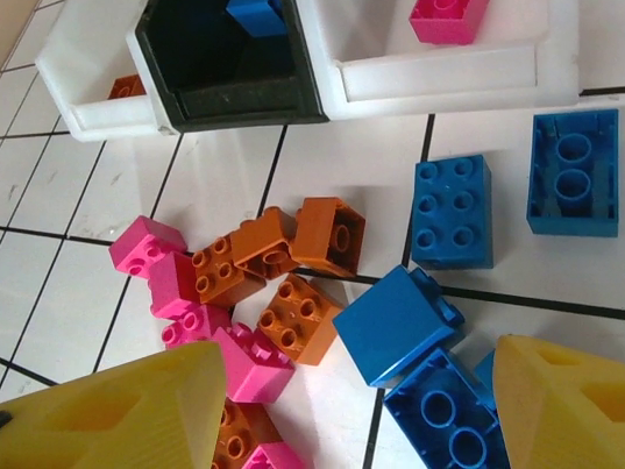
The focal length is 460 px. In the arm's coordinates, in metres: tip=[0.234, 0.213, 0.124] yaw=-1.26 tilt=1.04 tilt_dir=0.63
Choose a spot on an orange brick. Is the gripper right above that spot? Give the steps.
Orange brick: at (123, 85)
Where the gripper would land: (474, 396)
Offset right in the picture ≈ -0.253 m
Offset up in the picture ≈ 0.247 m
Picture right, in the arm's axes = (cos(yaw), sin(yaw)) = (cos(-1.26), sin(-1.26)) = (0.306, -0.952)
Picture up, in the arm's axes = (-sin(yaw), cos(yaw)) = (0.952, 0.306)
Move = offset right × picture right + offset up × picture up = -0.253 × (0.306, -0.952) + 0.247 × (0.952, 0.306) = (0.158, 0.316) m
Goal = tip + move = (0.234, 0.213) + (0.158, 0.316) = (0.392, 0.529) m
Length of the move = √(0.158² + 0.316²) = 0.353 m
Lined up (within 0.02 m)? 0.353 ≥ 0.02, so no
